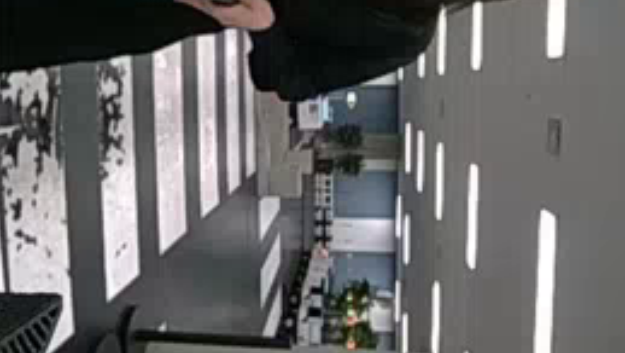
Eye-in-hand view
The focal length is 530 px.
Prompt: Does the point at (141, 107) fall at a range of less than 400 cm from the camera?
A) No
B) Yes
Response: B

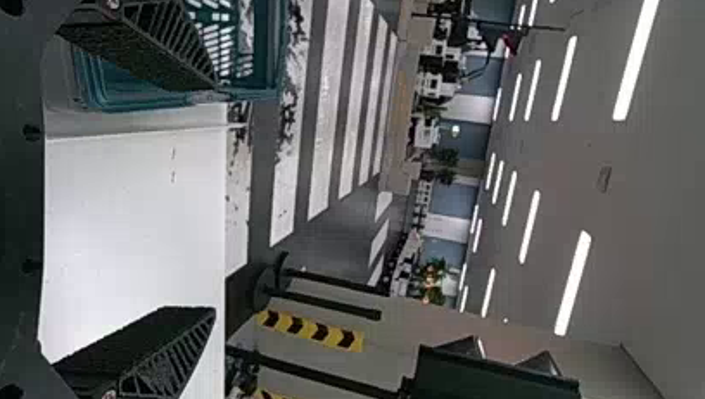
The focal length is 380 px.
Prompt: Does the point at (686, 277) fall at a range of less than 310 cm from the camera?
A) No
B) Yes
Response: B

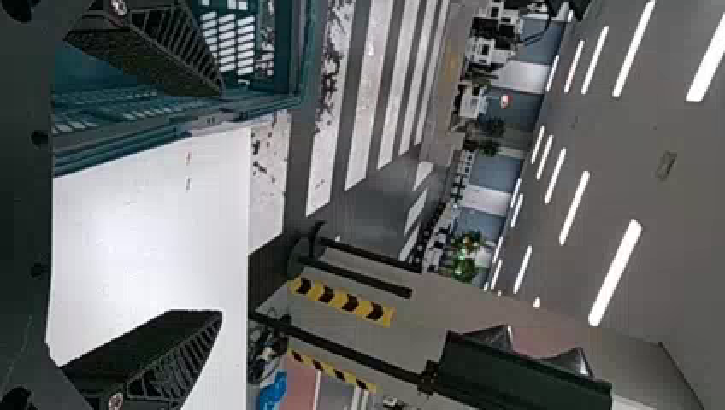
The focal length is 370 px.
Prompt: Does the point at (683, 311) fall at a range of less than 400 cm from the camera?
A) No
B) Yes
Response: B

